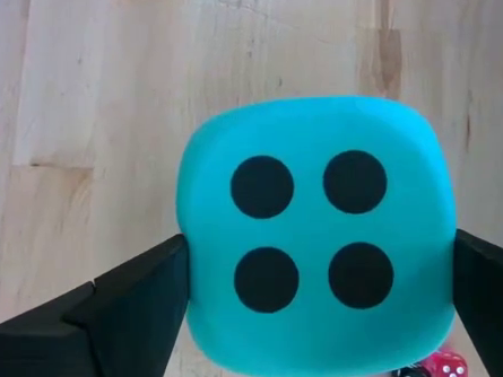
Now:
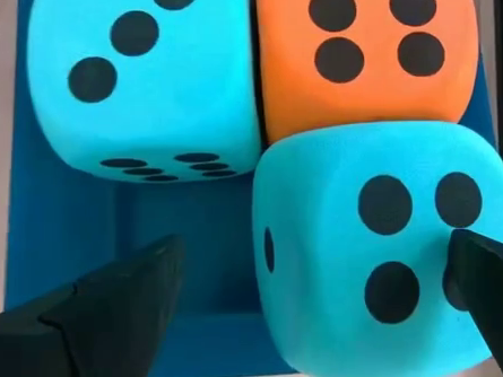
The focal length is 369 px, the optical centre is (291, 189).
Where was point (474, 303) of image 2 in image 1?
on the gripper
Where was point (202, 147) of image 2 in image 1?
out of view
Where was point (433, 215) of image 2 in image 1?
moved
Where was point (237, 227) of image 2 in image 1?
out of view
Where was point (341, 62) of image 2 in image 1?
out of view
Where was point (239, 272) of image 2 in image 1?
out of view
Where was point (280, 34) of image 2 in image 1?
out of view
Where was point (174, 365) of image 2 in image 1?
out of view
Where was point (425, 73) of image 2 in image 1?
out of view
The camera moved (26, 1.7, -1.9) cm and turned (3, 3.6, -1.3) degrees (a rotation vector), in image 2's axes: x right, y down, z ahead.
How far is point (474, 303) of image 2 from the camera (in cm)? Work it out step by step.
Same point in image 1: it moves with the camera, so can't triangulate
Depth ~ 9.6 cm
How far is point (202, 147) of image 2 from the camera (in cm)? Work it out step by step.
Same point in image 1: out of view, so can't triangulate
Depth ~ 13.1 cm
